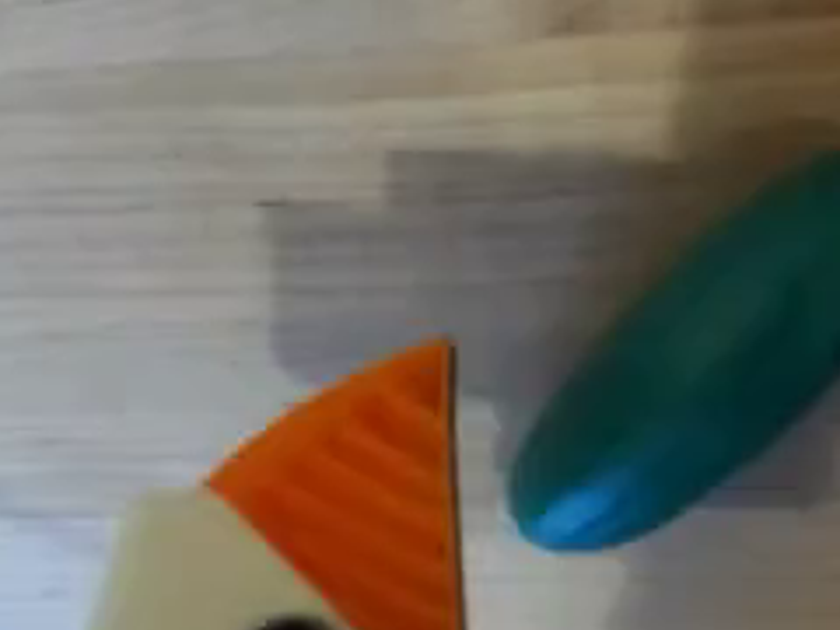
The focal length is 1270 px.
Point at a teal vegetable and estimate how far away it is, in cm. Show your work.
Pixel: (715, 362)
Opposite edges: (654, 288), (790, 424)
Size in the image = √((790 - 654)² + (424 - 288)²) = 192 px
Real size ≈ 3.1 cm
Depth = focal length · real size / size in the image = 1270 · 3.1 / 192 = 20.5 cm
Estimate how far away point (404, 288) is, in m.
0.229
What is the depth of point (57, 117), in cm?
22.0
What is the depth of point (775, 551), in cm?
24.7
